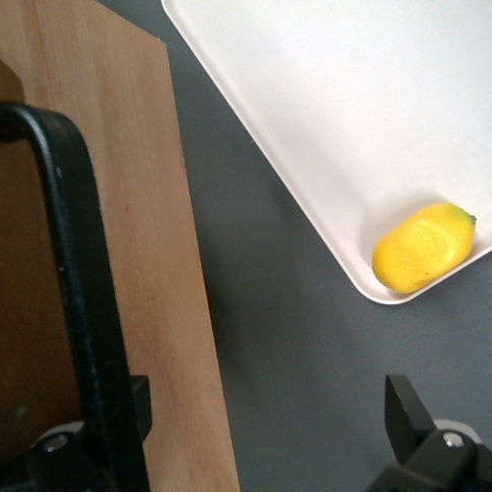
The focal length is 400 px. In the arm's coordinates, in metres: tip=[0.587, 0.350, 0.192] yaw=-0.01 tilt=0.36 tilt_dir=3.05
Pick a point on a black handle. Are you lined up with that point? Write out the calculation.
Black handle: at (113, 440)
Spot straight below the gripper: (362, 285)
Offset right in the picture ≈ -0.020 m
Offset up in the picture ≈ 0.005 m, ignoring height (the point only appears below the landing spot because of the viewpoint)
Picture right, in the arm's axes = (cos(yaw), sin(yaw)) = (cos(-0.01), sin(-0.01)) = (1.000, -0.010)
Picture up, in the arm's axes = (-sin(yaw), cos(yaw)) = (0.010, 1.000)
Move = offset right · picture right + offset up · picture up = -0.020 · (1.000, -0.010) + 0.005 · (0.010, 1.000) = (-0.020, 0.005) m
Target = tip + move = (0.587, 0.350) + (-0.020, 0.005) = (0.567, 0.355) m
Length of the move = √((-0.020)² + 0.005²) = 0.021 m
Lined up (within 0.02 m)? 0.021 ≥ 0.02, so no
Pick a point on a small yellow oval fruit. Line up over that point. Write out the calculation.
Small yellow oval fruit: at (432, 241)
Spot straight below the gripper: (362, 285)
Offset right in the picture ≈ 0.058 m
Offset up in the picture ≈ 0.042 m
Picture right, in the arm's axes = (cos(yaw), sin(yaw)) = (cos(-0.01), sin(-0.01)) = (1.000, -0.010)
Picture up, in the arm's axes = (-sin(yaw), cos(yaw)) = (0.010, 1.000)
Move = offset right · picture right + offset up · picture up = 0.058 · (1.000, -0.010) + 0.042 · (0.010, 1.000) = (0.058, 0.041) m
Target = tip + move = (0.587, 0.350) + (0.058, 0.041) = (0.645, 0.391) m
Length of the move = √(0.058² + 0.041²) = 0.071 m
Lined up to begin with (within 0.02 m)? 0.071 ≥ 0.02, so no
